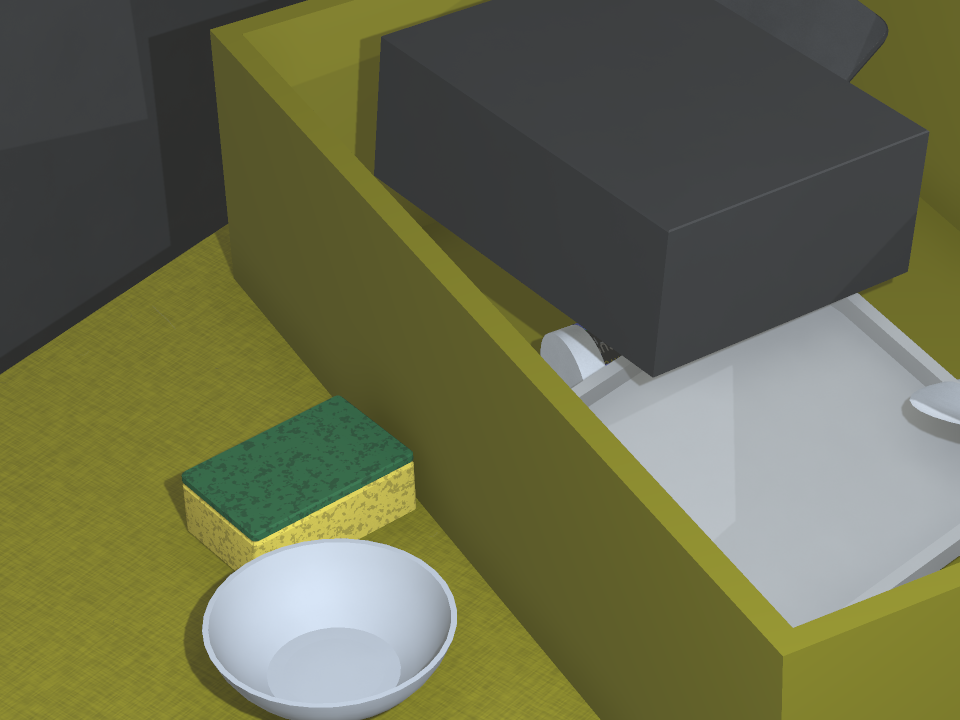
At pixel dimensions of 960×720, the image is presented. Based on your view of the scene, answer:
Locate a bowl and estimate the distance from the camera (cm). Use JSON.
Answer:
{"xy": [330, 628], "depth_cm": 177.2}

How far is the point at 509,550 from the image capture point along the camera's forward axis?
5.768 ft

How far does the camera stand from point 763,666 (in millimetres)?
1519

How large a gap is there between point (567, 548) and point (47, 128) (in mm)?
593

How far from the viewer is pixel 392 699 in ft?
5.536

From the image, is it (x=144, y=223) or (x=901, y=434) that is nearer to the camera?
(x=901, y=434)

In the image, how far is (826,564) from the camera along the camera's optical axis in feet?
5.820

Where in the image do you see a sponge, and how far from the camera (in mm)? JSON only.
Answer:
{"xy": [300, 484], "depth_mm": 1810}

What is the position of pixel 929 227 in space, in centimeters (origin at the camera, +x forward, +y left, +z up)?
(204.0, -26.4, 7.8)

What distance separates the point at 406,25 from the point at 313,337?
19.0cm

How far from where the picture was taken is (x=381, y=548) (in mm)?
1769

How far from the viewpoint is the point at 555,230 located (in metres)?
1.806

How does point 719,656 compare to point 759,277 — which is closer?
point 719,656

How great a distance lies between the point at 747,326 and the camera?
1809mm

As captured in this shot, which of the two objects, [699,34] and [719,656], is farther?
[699,34]

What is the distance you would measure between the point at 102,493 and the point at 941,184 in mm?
532

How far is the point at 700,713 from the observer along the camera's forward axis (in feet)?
5.249

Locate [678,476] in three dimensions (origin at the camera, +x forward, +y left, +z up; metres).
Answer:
(1.805, -0.103, -0.061)

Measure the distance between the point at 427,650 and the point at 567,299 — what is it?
0.207 m
